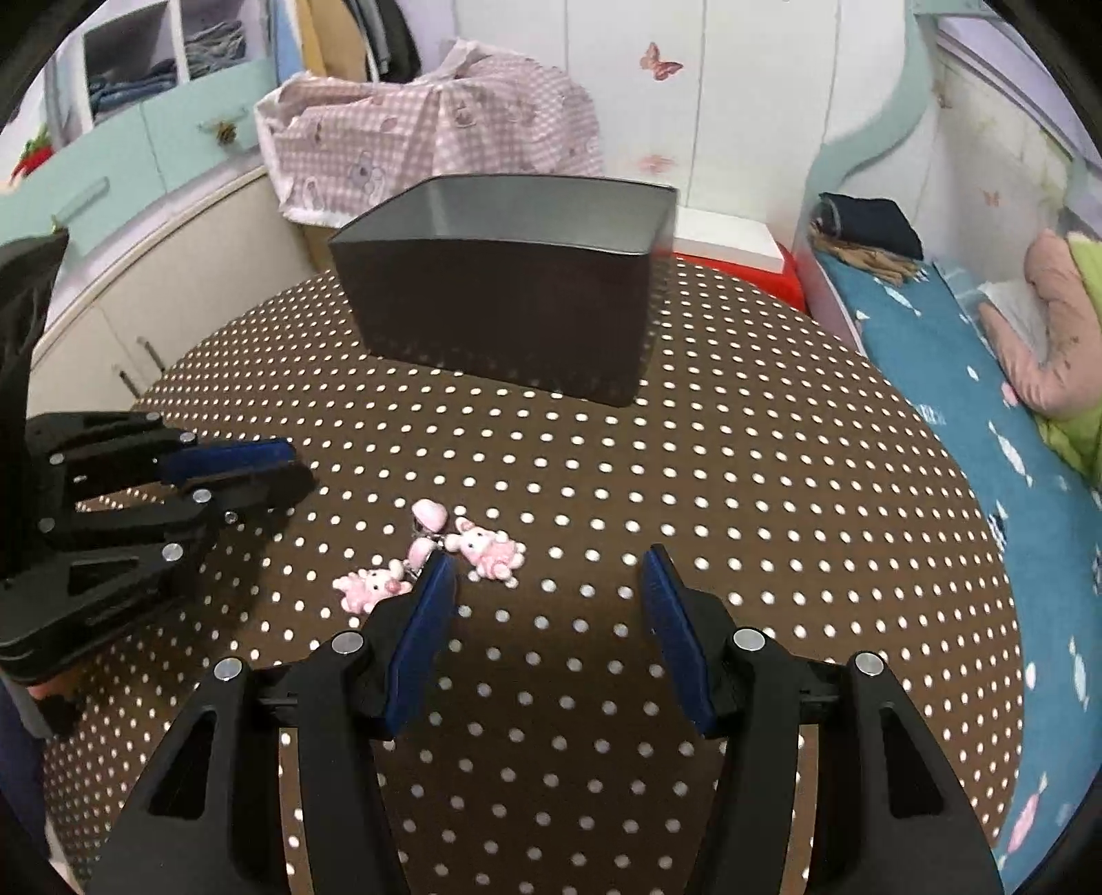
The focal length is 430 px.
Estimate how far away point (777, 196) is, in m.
1.027
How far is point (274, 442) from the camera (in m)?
0.152
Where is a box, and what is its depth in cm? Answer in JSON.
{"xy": [537, 281], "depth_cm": 14.1}
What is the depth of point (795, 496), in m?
0.143
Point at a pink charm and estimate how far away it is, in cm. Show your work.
Pixel: (495, 554)
Edges: (445, 538), (522, 564)
Apparent size = √((522 − 445)² + (564 − 538)²) = 81 px
Real size ≈ 2.6 cm
Depth = focal length × real size / apparent size = 430 × 2.6 / 81 = 13.8 cm
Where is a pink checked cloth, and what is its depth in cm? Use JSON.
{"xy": [342, 147], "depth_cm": 57.2}
